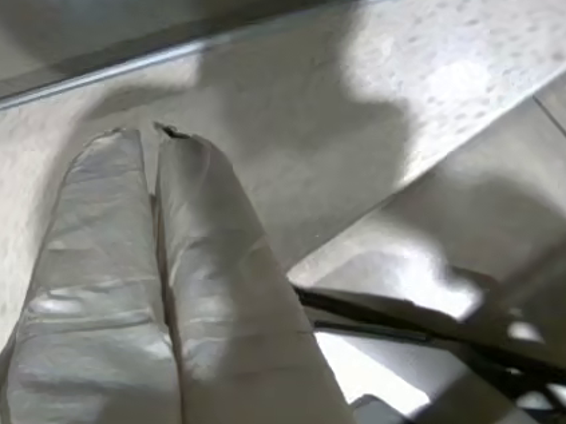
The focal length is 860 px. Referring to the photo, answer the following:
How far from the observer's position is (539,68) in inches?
15.55

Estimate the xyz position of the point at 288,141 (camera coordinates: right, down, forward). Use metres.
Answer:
(0.001, -0.032, 0.406)

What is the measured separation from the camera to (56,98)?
41.8cm

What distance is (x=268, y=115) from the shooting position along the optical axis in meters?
0.407

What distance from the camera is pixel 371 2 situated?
0.401m

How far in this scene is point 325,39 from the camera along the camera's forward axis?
40.3cm

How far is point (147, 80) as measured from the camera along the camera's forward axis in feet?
1.350

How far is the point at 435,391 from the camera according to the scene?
3.392ft

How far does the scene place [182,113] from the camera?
0.410 meters

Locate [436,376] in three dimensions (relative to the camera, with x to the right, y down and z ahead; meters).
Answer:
(0.163, 0.183, 1.031)

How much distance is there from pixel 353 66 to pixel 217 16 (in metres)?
0.066

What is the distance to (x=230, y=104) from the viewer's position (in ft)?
1.340

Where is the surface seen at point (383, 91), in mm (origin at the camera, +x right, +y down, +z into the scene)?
(42, -53, 401)

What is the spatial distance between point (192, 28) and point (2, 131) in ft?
0.357

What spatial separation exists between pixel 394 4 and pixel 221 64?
79mm
